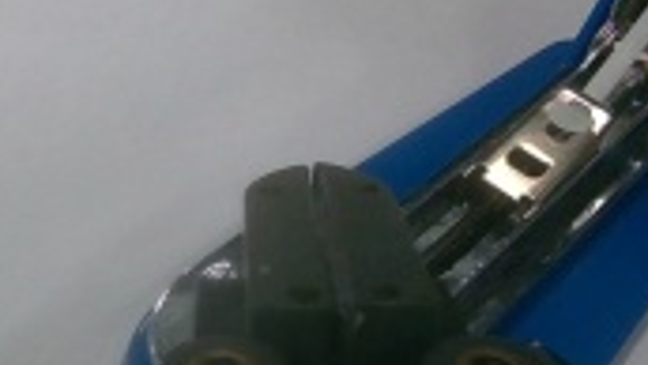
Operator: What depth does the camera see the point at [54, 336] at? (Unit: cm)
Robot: 13.2 cm or so.
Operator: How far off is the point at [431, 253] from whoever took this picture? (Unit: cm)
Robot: Close to 10.7 cm.
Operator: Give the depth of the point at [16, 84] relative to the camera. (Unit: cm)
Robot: Its depth is about 17.3 cm.
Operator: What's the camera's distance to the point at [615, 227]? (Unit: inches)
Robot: I'd estimate 6.0 in.
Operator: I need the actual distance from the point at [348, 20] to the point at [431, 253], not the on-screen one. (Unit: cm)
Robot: Estimated: 11.0 cm.
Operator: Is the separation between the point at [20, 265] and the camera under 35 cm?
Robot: Yes
